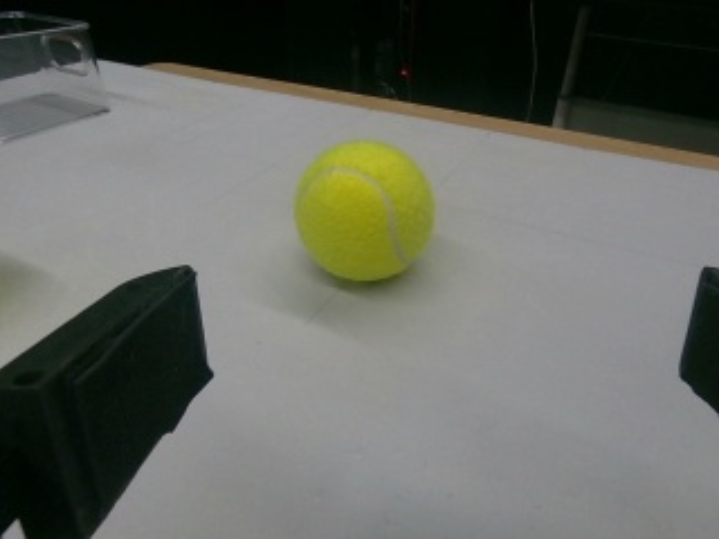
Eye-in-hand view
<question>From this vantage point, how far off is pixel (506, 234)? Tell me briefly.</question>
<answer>Roughly 28.2 cm.</answer>
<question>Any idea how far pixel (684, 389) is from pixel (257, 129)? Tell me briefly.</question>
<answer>Estimated: 36.4 cm.</answer>
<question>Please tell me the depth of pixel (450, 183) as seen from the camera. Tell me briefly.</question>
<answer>I'd estimate 33.7 cm.</answer>
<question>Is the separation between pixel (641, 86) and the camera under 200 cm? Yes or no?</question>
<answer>yes</answer>
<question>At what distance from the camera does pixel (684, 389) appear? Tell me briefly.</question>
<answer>18.4 cm.</answer>
